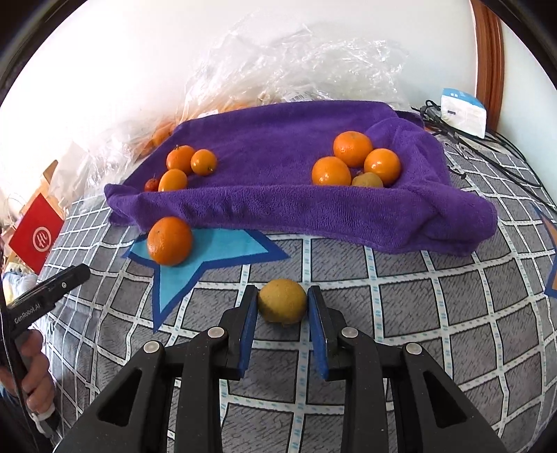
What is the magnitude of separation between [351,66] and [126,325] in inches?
17.98

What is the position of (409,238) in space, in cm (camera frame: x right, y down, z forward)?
(8.2, 0.1, 12.1)

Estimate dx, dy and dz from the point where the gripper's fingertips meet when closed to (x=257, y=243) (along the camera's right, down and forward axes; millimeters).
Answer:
(-20, -32, 31)

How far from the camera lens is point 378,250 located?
135 mm

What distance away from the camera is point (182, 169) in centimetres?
22.8

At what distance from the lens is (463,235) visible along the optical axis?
0.329 ft

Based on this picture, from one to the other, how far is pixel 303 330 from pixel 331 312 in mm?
29

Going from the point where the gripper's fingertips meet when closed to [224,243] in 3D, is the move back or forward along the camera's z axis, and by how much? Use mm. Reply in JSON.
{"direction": "forward", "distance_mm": 37}

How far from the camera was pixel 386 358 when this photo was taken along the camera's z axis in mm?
64

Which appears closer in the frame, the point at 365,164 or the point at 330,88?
the point at 365,164

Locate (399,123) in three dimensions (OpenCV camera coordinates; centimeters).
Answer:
(12.2, -11.8, 17.6)

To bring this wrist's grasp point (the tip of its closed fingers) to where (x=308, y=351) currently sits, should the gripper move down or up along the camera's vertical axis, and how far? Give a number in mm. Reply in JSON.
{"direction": "down", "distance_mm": 25}

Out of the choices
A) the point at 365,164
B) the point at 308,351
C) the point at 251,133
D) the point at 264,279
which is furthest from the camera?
the point at 251,133

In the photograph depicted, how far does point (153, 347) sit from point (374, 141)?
9.92 inches

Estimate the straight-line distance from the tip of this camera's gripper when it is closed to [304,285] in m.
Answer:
0.014

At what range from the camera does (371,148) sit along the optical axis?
17.6cm

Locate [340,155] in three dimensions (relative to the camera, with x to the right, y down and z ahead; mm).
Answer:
(54, -76, 185)

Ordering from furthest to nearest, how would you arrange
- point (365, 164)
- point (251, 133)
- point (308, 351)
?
point (251, 133)
point (365, 164)
point (308, 351)

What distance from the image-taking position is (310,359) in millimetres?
101

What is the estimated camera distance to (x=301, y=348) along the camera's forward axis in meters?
0.106

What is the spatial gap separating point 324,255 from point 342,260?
0.51 inches

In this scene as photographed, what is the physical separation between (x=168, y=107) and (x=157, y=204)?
40.9 cm

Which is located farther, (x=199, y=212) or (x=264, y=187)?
(x=199, y=212)

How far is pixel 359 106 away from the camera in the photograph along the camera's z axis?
239 millimetres

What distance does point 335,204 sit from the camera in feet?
0.432
